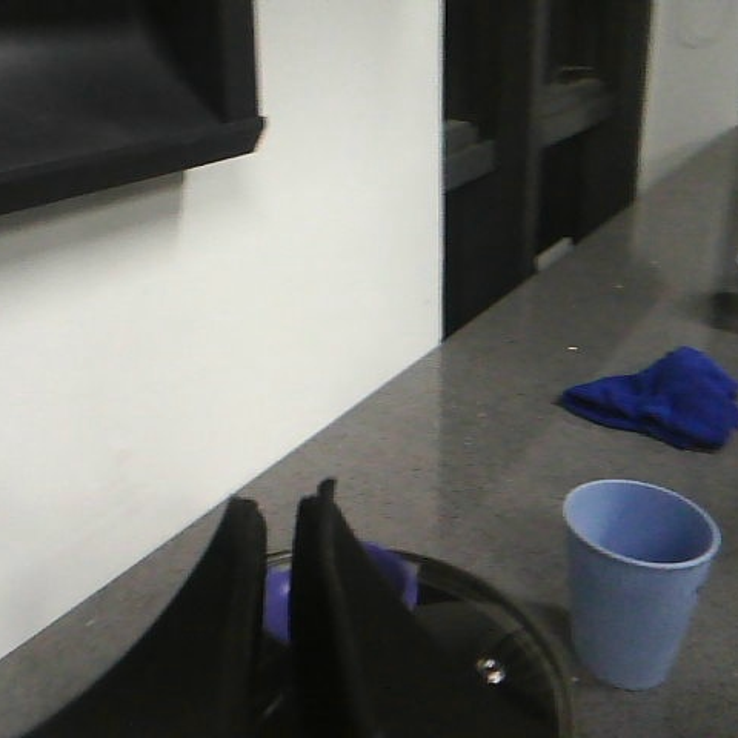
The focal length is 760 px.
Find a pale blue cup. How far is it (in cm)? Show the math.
Pixel: (638, 581)
Edge pixels: (641, 482), (641, 689)
Apparent span = 689 − 482 = 207 px
Physical span ≈ 12.3 cm
Distance from the camera = focal length × physical span / apparent span = 760 × 12.3 / 207 = 45.2 cm
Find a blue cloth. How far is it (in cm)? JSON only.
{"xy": [658, 398], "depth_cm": 73.7}
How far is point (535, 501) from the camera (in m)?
0.641
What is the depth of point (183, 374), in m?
0.589
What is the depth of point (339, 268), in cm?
73.1
